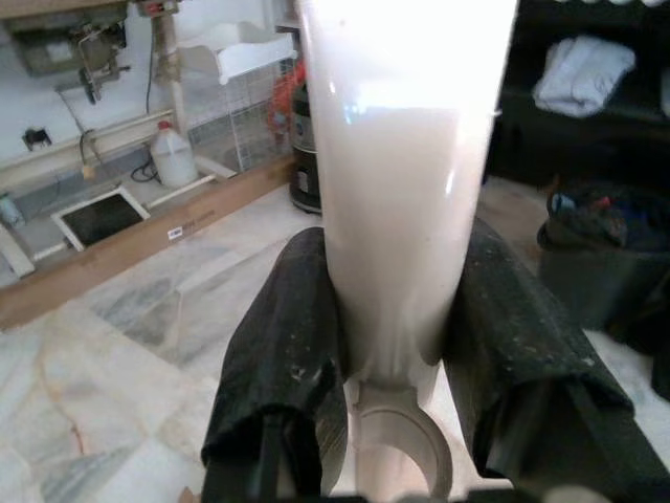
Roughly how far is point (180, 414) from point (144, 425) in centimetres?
7.3

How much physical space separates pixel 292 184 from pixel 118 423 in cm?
88.0

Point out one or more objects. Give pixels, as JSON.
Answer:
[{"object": "pale dustpan handle", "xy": [403, 190]}]

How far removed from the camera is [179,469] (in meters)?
0.820

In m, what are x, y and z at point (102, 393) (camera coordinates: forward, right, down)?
(0.947, -0.526, 0.328)

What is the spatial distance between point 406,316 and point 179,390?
999 millimetres

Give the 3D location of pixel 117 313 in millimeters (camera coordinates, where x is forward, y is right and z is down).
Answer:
(1133, -587, 180)

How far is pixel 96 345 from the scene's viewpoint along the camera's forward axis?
41.40 inches

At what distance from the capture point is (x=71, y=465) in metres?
0.836

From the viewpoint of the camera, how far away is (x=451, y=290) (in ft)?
0.217

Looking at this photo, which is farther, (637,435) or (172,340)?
(172,340)

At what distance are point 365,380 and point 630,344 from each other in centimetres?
111.6

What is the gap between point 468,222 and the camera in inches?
2.36

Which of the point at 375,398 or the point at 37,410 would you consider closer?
the point at 375,398

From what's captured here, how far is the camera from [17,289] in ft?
3.606

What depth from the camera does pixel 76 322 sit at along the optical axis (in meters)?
1.116

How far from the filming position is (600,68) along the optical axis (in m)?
0.940
